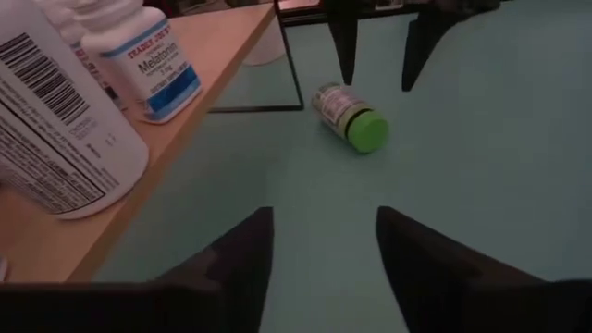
Measured in the wrist cam image, the bottle at x=130, y=44's vertical distance from the end effector's aim line is 6.4 cm up.
The bottle at x=130, y=44 lies to the gripper's left.
The camera's distance to the bottle at x=130, y=44 comes out to 17.3 cm.
The fingertips would draw level with the green lid after a forward move of 22.8 cm.
The sideways correction needed to align the end effector with the green lid is 6.6 cm right.
